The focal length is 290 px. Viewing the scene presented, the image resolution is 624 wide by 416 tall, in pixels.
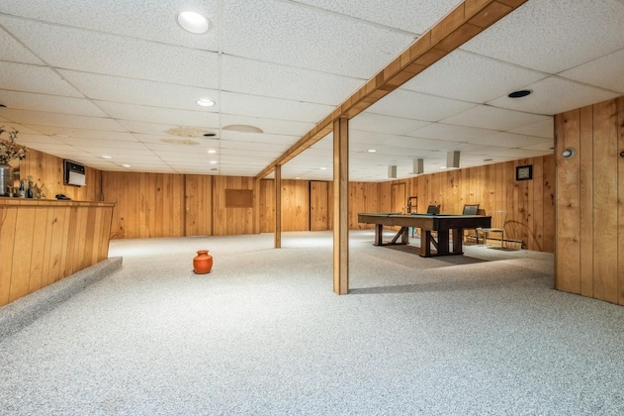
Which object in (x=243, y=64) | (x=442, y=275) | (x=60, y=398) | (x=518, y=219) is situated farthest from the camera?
(x=518, y=219)

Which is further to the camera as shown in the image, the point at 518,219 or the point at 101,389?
the point at 518,219

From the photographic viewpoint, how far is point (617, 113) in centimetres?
303

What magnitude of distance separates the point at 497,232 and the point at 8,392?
8811 mm

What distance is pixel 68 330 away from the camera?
2283mm

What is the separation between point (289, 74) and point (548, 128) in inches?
158

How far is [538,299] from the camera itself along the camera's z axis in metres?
3.08

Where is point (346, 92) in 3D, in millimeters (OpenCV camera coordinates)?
(348, -1161, 2880)

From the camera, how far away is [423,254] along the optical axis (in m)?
5.68

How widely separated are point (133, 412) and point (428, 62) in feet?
9.00

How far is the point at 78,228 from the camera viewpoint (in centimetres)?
363

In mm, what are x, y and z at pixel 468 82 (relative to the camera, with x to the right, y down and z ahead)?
(1434, -1149, 2630)

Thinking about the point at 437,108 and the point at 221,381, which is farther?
the point at 437,108

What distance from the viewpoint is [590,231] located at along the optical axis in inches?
128

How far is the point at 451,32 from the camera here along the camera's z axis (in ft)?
5.60

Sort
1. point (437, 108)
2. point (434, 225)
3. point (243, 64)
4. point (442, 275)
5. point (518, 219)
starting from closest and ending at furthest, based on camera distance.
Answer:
point (243, 64) < point (437, 108) < point (442, 275) < point (434, 225) < point (518, 219)

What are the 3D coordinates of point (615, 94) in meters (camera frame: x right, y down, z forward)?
(3.10, -1.16, 2.94)

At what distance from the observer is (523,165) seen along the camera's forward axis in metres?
6.95

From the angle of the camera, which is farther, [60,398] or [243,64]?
[243,64]

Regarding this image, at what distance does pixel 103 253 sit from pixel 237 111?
3.15 m

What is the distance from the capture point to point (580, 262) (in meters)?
3.33

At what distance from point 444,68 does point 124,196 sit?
392 inches

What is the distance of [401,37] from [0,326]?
3.51 m
